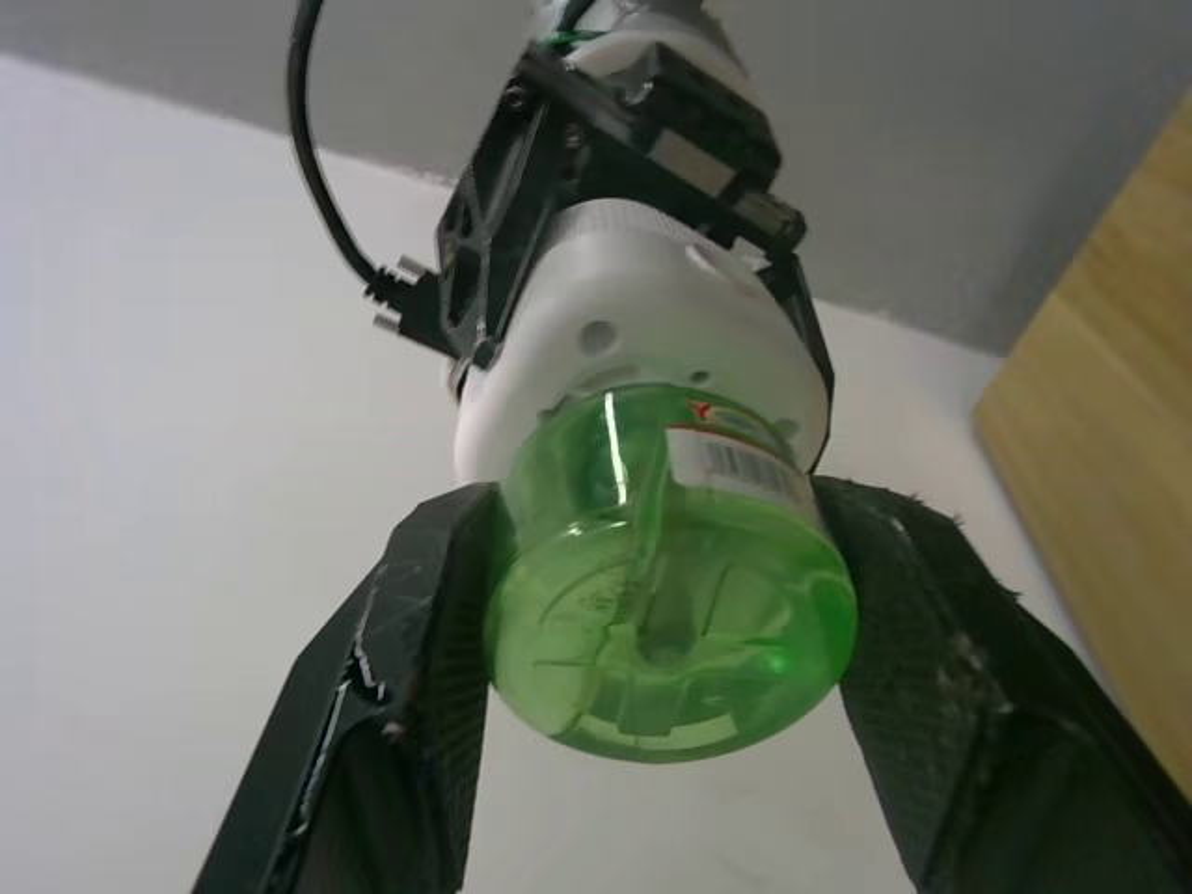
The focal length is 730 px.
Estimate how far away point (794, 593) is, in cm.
7.5
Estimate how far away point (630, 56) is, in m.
0.144
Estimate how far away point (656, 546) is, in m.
0.078
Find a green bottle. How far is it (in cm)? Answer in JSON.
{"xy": [673, 613], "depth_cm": 7.7}
